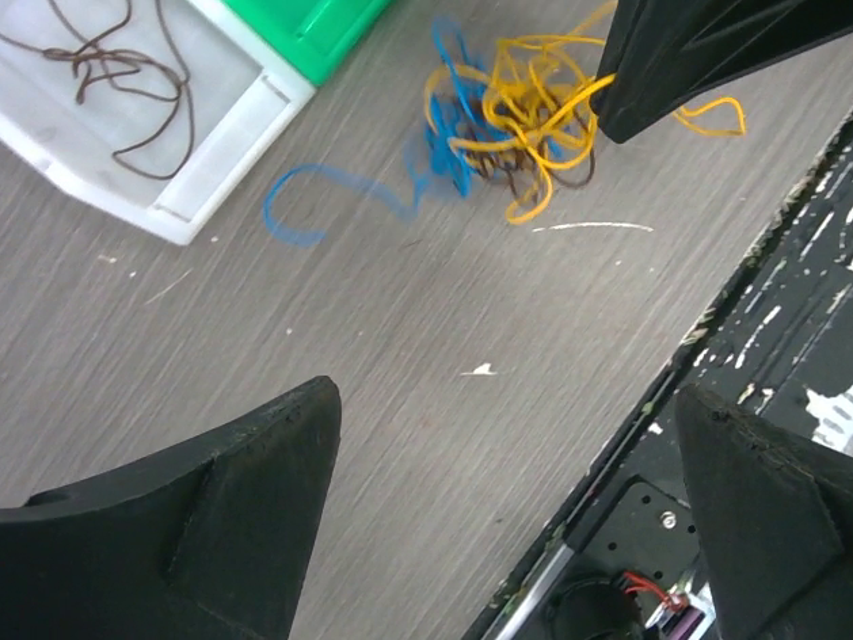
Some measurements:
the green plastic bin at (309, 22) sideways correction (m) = 0.108 to the left
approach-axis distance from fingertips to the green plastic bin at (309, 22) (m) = 0.240
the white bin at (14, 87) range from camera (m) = 0.312
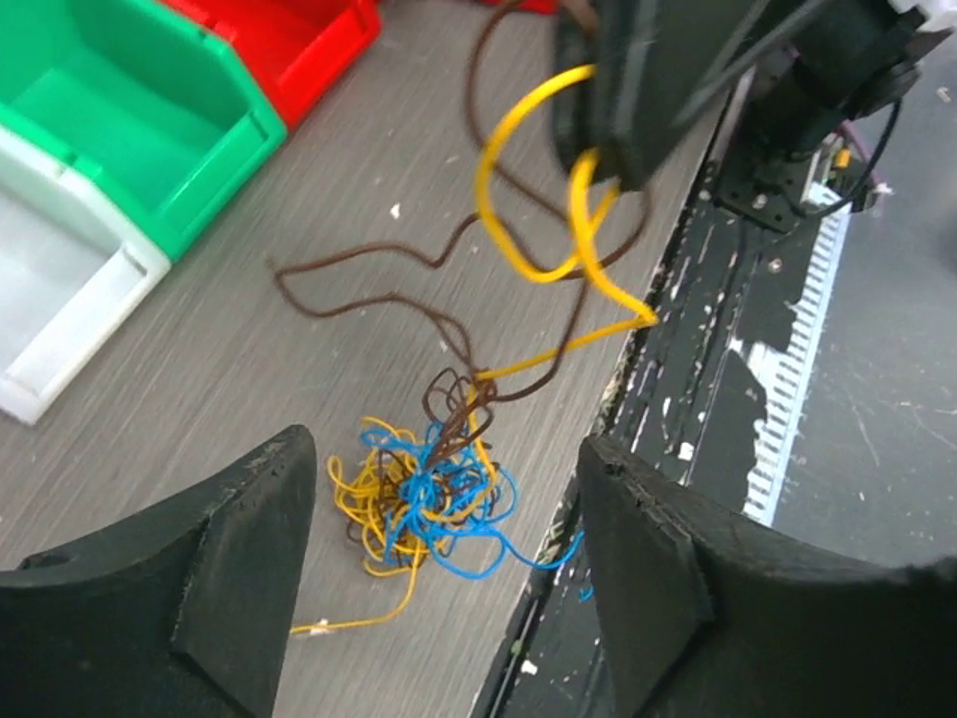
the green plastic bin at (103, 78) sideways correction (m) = 0.245 to the left
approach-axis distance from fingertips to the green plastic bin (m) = 0.363
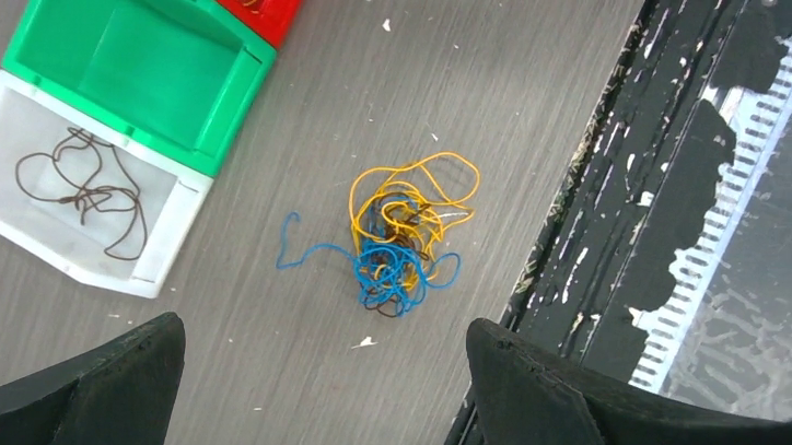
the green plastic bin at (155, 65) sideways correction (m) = 0.160 to the left
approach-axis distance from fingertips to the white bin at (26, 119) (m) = 0.273
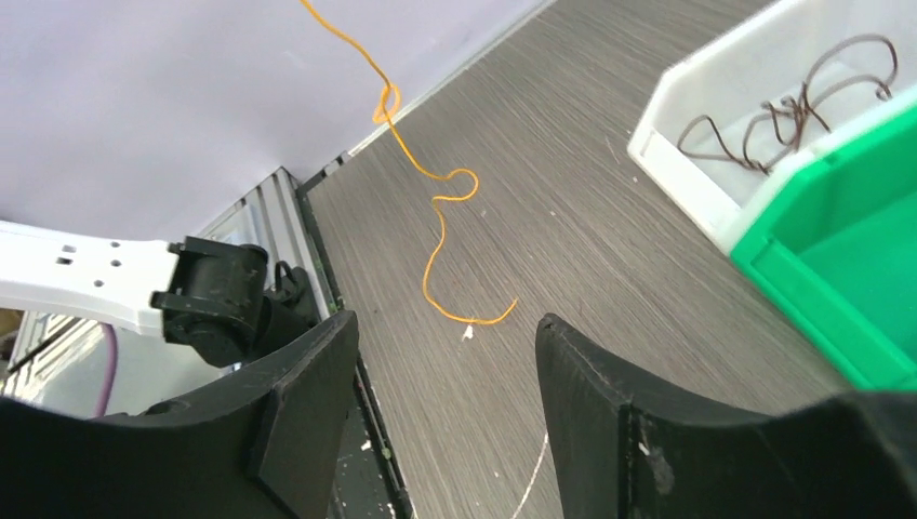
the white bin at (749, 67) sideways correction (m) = 0.219 to the right
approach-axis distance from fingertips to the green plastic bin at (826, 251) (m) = 0.113
